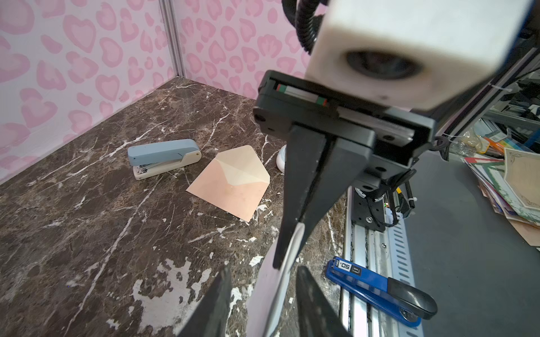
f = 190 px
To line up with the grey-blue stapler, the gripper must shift left.
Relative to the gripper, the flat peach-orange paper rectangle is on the left.
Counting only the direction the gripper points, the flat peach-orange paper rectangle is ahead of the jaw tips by 32.0 cm.
